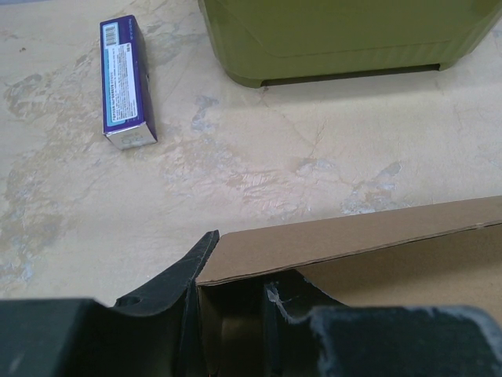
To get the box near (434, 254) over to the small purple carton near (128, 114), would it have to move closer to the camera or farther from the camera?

farther

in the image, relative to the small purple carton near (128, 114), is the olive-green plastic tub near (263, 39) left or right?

right

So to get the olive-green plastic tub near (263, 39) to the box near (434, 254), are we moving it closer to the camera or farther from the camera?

closer

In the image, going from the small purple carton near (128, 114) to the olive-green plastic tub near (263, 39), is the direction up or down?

up

